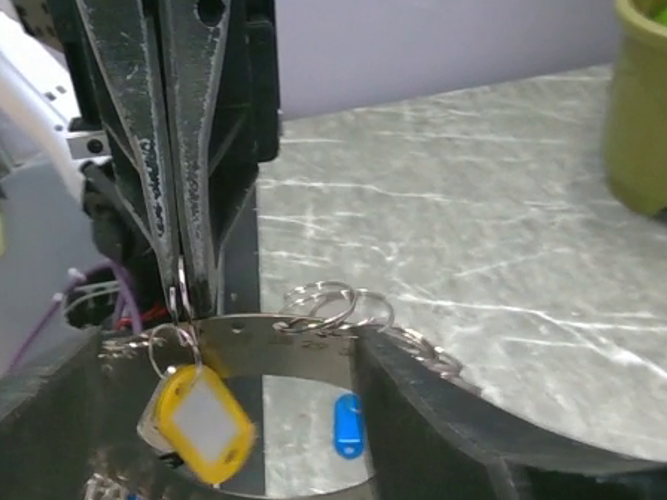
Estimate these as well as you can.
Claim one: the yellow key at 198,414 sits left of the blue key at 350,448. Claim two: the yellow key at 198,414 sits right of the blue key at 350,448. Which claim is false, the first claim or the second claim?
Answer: The second claim
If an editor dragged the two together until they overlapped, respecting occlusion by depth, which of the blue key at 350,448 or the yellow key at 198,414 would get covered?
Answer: The blue key
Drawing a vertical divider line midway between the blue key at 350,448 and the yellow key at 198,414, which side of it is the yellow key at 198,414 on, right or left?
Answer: Left
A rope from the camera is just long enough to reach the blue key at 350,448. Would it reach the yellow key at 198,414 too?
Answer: Yes
